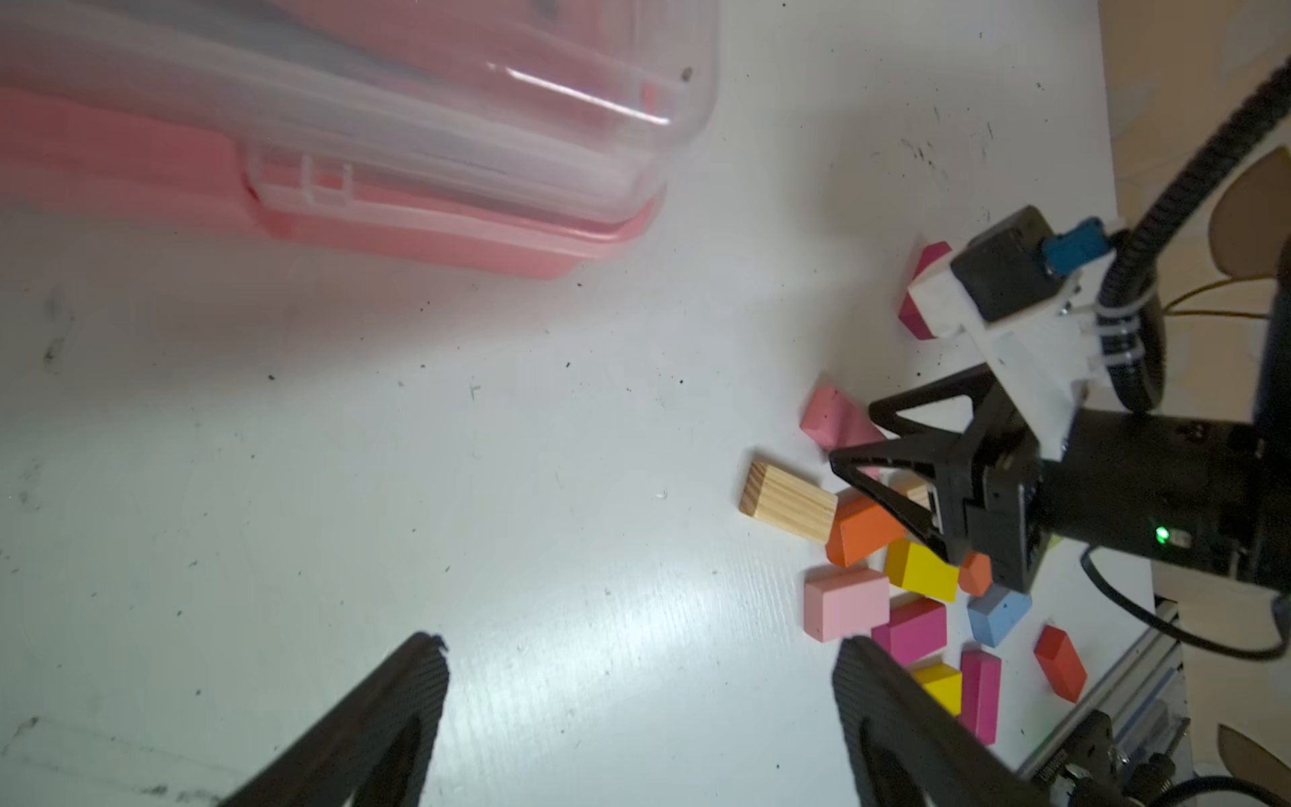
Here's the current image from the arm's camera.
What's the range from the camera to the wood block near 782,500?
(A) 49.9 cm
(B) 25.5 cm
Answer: (B) 25.5 cm
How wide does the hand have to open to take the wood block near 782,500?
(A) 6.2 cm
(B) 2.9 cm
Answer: (B) 2.9 cm
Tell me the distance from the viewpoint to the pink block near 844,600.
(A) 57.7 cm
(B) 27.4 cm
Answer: (B) 27.4 cm
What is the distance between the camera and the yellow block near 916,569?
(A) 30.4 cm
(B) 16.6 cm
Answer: (A) 30.4 cm
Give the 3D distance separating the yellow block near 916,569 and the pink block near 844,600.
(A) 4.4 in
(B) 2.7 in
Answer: (B) 2.7 in
